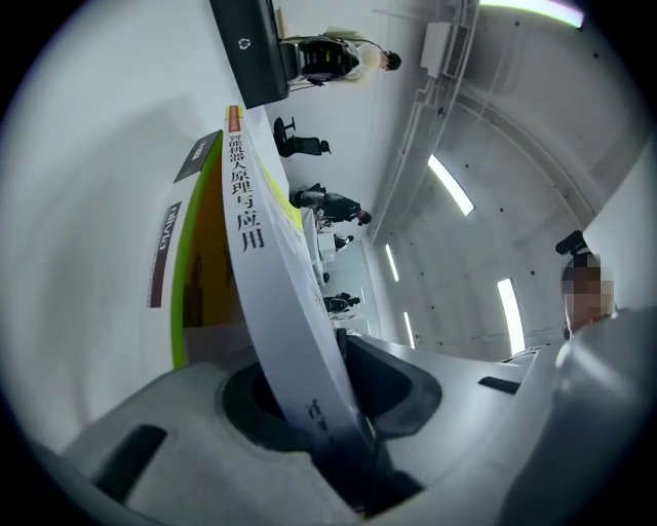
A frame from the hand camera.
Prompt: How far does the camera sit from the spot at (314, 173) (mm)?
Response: 3401 mm.

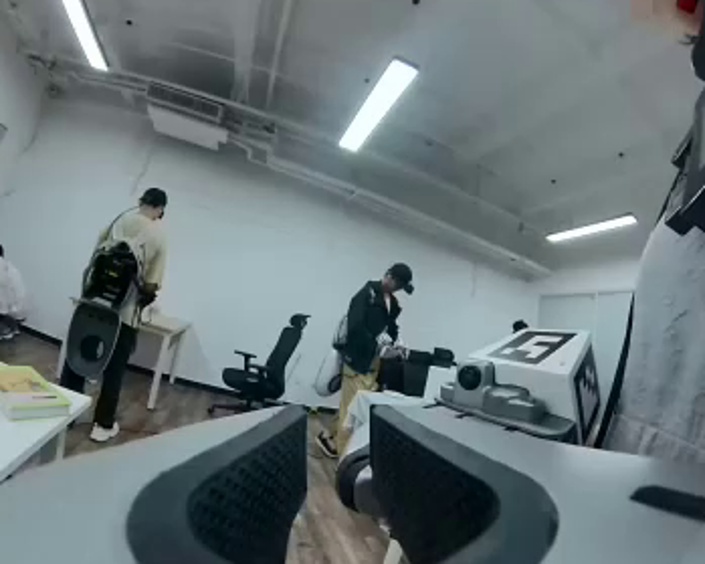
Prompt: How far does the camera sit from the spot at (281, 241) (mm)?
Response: 3709 mm.

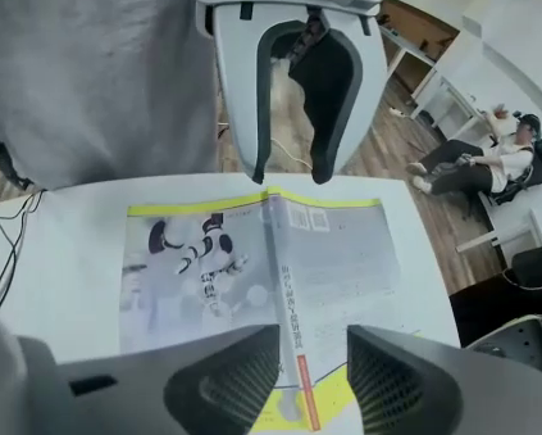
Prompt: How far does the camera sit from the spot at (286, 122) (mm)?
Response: 1545 mm.

